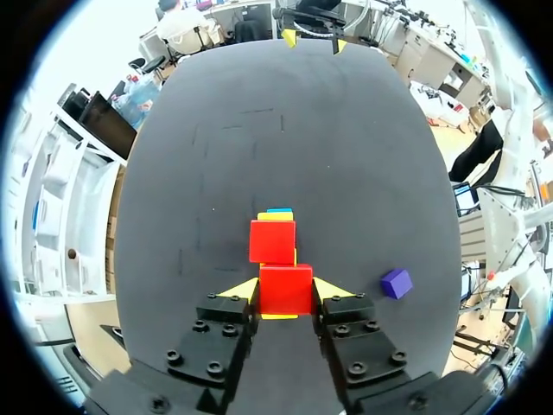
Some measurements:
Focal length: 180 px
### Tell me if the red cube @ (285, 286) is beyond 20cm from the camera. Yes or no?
No

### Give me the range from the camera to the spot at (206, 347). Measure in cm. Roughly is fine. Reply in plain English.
It's about 5cm away.

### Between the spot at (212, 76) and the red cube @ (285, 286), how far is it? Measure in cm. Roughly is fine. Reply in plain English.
Somewhere around 49cm.

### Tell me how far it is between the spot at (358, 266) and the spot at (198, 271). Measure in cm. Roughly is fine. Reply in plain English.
~22cm

